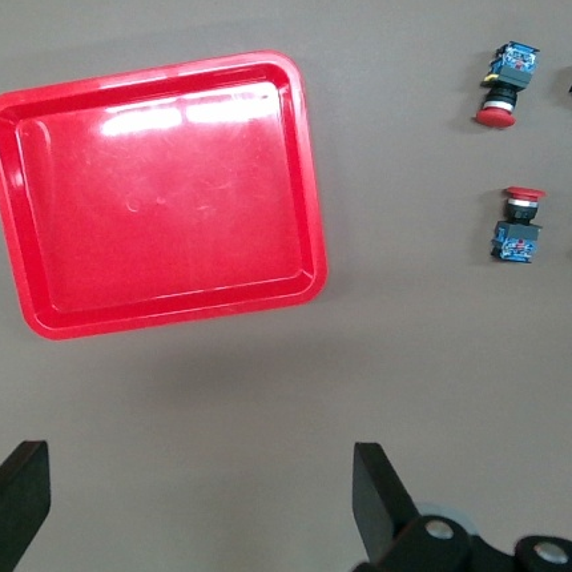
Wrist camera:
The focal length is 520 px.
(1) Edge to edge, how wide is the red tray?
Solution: About 32.2 cm
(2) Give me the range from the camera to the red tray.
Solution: About 55.6 cm
